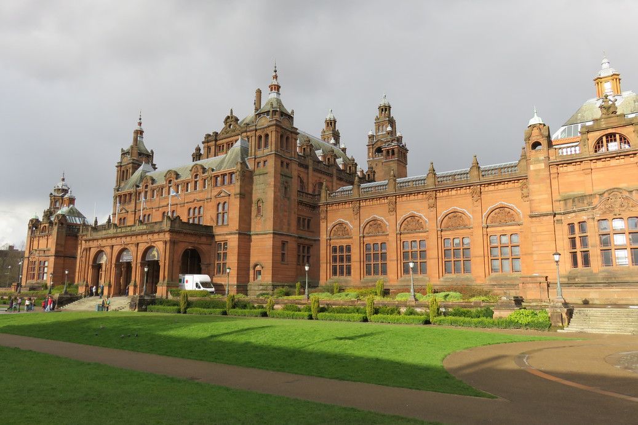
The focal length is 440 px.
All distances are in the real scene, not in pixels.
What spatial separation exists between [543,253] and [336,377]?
1178 inches

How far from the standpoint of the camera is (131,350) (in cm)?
1856

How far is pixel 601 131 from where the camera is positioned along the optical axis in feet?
120

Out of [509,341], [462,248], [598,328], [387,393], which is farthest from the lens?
[462,248]

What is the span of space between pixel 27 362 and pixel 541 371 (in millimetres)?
16625

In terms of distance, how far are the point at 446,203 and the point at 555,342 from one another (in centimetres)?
2684

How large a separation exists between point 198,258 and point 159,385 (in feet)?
154

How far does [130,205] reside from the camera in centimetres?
6569

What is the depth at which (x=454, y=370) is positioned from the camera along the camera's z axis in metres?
13.7

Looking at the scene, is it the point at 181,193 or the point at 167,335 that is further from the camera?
the point at 181,193

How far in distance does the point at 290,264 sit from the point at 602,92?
148 feet

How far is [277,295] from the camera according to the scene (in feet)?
152

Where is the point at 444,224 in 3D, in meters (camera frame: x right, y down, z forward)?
(13.29, 1.24, 46.09)

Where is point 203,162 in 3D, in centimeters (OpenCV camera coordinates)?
(-1620, -706, 6094)

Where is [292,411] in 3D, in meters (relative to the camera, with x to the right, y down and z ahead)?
(-0.54, 4.06, 8.87)

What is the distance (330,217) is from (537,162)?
979 inches

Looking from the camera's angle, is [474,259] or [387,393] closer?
[387,393]

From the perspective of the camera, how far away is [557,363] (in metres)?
14.6

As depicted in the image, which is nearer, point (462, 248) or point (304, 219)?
point (462, 248)

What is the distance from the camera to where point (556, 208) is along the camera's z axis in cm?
3684

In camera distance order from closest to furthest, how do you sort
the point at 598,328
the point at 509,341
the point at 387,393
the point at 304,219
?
1. the point at 387,393
2. the point at 509,341
3. the point at 598,328
4. the point at 304,219

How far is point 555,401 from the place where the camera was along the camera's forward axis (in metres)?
10.1

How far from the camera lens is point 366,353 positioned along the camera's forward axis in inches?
646
